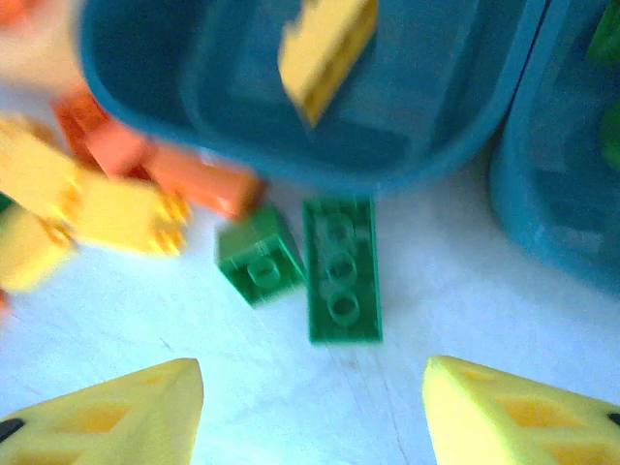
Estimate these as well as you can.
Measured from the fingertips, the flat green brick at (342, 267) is 8 cm away.
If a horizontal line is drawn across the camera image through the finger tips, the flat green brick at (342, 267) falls above it.
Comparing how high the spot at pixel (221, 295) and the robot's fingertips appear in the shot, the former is higher.
